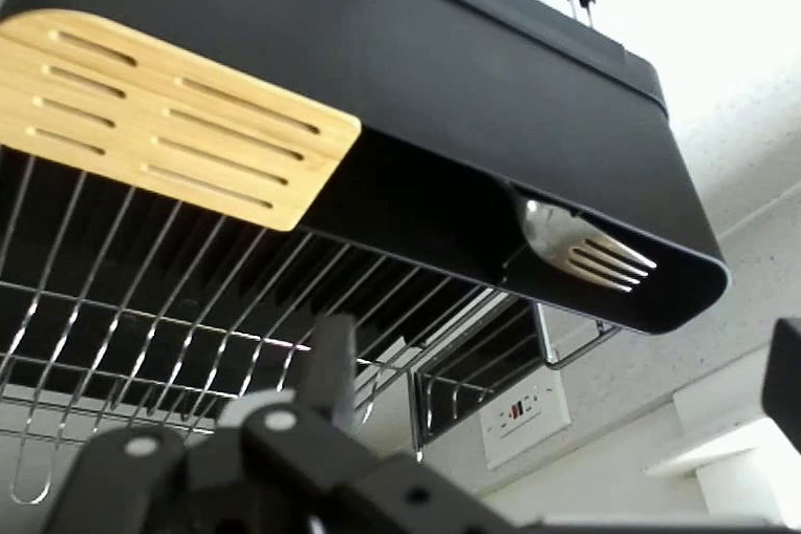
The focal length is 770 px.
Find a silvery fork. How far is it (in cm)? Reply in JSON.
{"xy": [582, 242], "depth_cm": 31.1}
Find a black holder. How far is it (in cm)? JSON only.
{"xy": [389, 48], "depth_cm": 28.3}
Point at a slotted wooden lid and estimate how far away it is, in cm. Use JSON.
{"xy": [163, 115], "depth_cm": 23.7}
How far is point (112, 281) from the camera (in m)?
0.475
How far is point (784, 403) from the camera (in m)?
0.153
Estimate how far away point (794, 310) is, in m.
0.564
